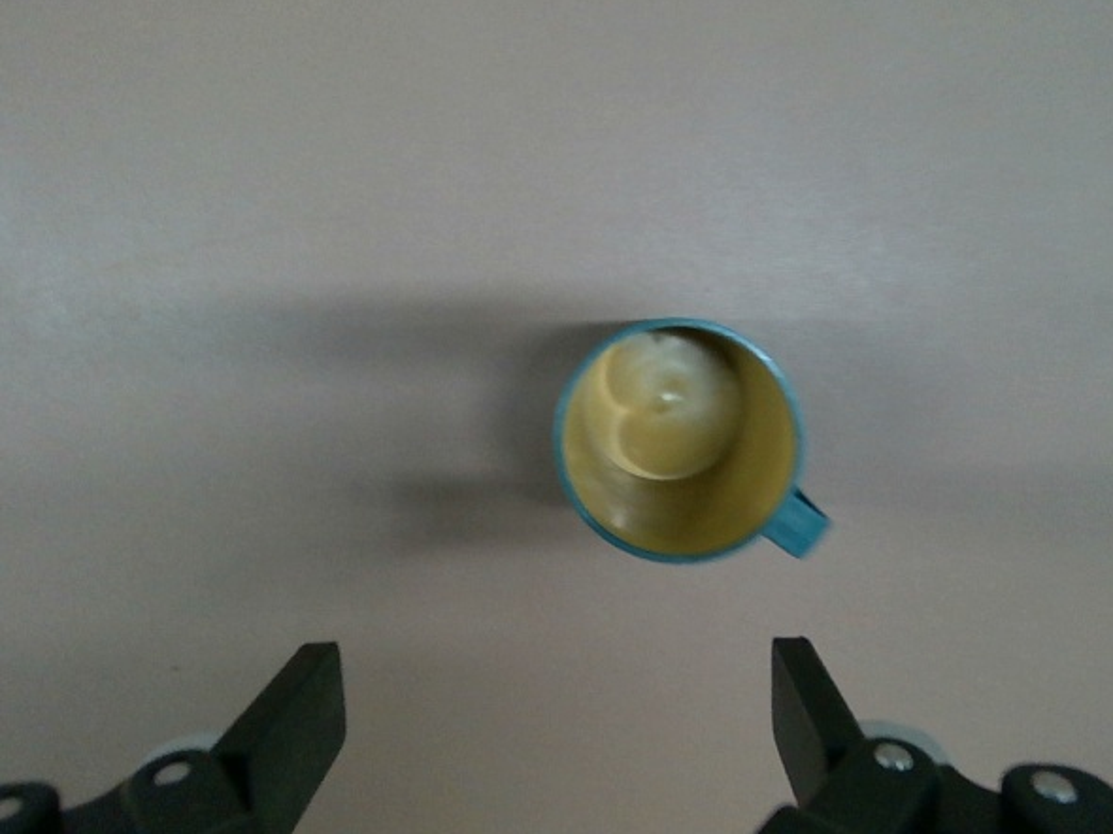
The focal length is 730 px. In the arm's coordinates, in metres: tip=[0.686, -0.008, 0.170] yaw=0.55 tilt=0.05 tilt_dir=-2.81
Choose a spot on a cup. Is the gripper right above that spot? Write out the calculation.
Cup: pixel (680, 440)
Where the gripper would land: (596, 485)
Error right in the picture ≈ 0.038 m
Error up in the picture ≈ 0.016 m
Picture right, in the arm's axes = (cos(yaw), sin(yaw)) = (cos(0.55), sin(0.55)) = (0.853, 0.523)
Picture up, in the arm's axes = (-sin(yaw), cos(yaw)) = (-0.523, 0.853)
Move = error right · picture right + error up · picture up = 0.038 · (0.853, 0.523) + 0.016 · (-0.523, 0.853) = (0.024, 0.034) m
Goal = tip + move = (0.686, -0.008) + (0.024, 0.034) = (0.710, 0.026) m
Length of the move = √(0.024² + 0.034²) = 0.042 m
Lined up (within 0.02 m)? 0.042 ≥ 0.02, so no
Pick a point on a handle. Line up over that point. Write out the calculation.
Handle: pixel (802, 523)
Where the gripper would land: (596, 485)
Error right in the picture ≈ 0.078 m
Error up in the picture ≈ -0.002 m
Picture right, in the arm's axes = (cos(yaw), sin(yaw)) = (cos(0.55), sin(0.55)) = (0.853, 0.523)
Picture up, in the arm's axes = (-sin(yaw), cos(yaw)) = (-0.523, 0.853)
Move = error right · picture right + error up · picture up = 0.078 · (0.853, 0.523) + (-0.002) · (-0.523, 0.853) = (0.068, 0.039) m
Goal = tip + move = (0.686, -0.008) + (0.068, 0.039) = (0.754, 0.031) m
Length of the move = √(0.068² + 0.039²) = 0.078 m
Lined up before moving (within 0.02 m)? 0.078 ≥ 0.02, so no
